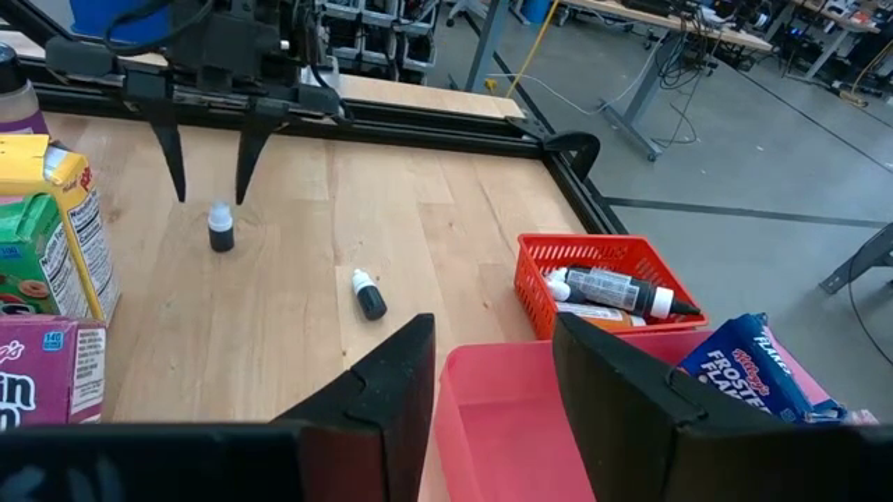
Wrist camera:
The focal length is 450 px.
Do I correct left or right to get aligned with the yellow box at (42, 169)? left
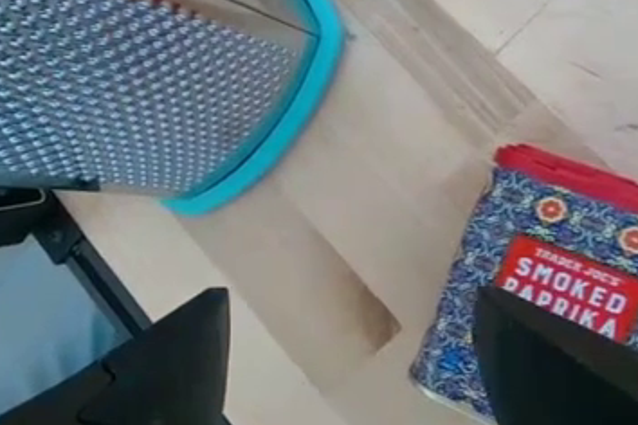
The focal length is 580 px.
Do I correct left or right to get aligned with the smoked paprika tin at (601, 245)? right
